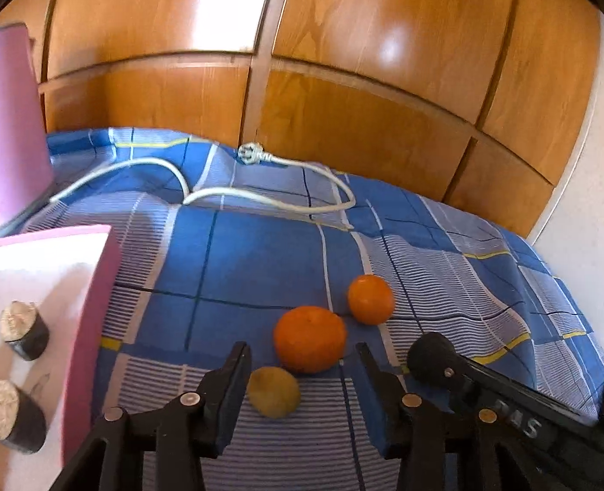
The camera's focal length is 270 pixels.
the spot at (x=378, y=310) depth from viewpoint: 6.9 inches.
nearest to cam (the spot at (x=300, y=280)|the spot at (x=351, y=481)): The spot at (x=351, y=481).
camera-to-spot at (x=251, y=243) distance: 8.6 inches.
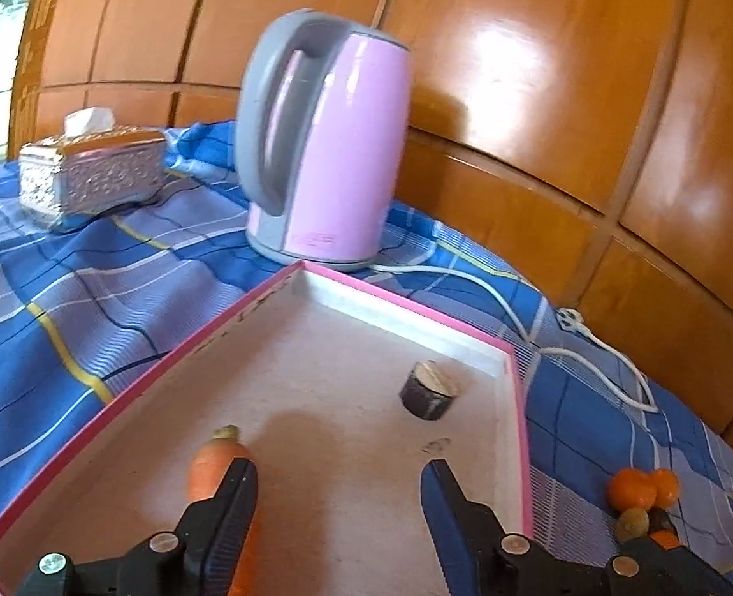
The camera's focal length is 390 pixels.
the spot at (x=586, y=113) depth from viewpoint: 16.6 inches.
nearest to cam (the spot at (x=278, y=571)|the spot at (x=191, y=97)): The spot at (x=278, y=571).
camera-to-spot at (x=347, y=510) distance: 6.4 inches.
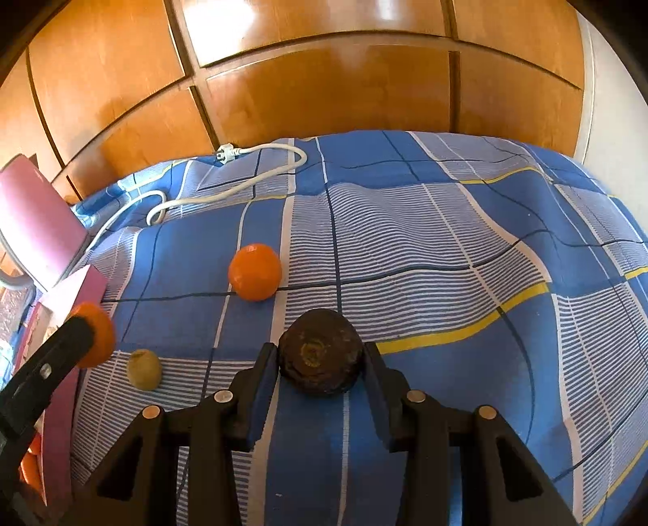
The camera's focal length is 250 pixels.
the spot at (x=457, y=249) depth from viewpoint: 6.3 inches.
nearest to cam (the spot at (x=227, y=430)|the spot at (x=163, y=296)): The spot at (x=227, y=430).
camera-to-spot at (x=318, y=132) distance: 13.2 inches.
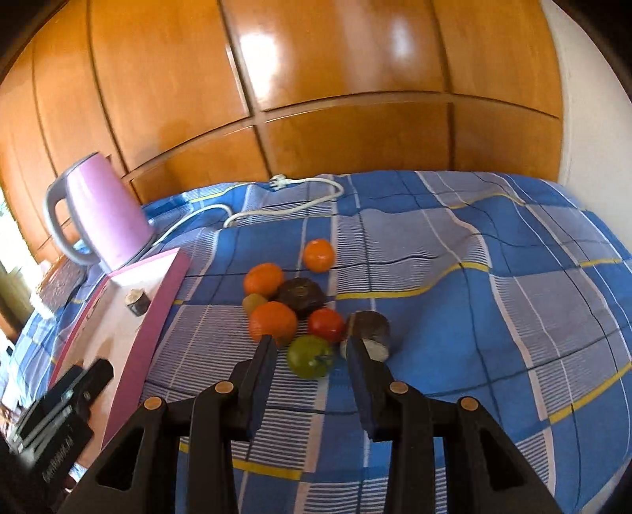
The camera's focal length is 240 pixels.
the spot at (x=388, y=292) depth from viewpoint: 8.7 inches.
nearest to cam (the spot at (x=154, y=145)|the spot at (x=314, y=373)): The spot at (x=314, y=373).
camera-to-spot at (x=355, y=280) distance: 9.6 inches.
